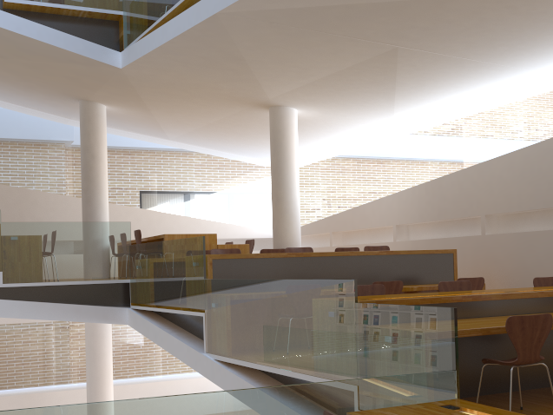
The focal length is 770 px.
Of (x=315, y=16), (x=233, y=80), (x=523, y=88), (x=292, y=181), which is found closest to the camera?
(x=315, y=16)

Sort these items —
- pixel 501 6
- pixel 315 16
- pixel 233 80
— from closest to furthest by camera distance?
pixel 501 6 < pixel 315 16 < pixel 233 80

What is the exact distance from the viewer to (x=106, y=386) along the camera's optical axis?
12600 millimetres

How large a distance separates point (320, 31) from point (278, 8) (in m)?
0.75

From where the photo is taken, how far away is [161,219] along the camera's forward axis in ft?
49.6

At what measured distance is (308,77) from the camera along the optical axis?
9.94 meters

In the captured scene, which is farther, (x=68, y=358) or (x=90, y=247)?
(x=68, y=358)

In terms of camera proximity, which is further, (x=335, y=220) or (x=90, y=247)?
(x=335, y=220)

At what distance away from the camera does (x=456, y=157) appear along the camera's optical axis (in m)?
10.8

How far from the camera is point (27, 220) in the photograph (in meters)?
14.1

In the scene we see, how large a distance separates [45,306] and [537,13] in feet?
22.1

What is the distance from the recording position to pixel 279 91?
35.5ft

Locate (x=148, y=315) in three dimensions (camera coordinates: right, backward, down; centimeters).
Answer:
(-164, -988, 139)

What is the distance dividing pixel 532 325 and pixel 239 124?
351 inches

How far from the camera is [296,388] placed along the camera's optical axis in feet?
13.8

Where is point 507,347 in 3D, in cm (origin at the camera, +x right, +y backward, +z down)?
(183, -598, 111)

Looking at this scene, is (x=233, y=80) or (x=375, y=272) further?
(x=233, y=80)

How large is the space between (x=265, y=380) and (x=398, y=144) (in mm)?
6111

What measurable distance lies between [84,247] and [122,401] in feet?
21.2

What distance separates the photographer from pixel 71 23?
10580mm

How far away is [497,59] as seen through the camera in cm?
863

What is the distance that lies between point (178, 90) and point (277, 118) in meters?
1.51

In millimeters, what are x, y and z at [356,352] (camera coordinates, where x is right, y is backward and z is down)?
(578, -5504, 1052)
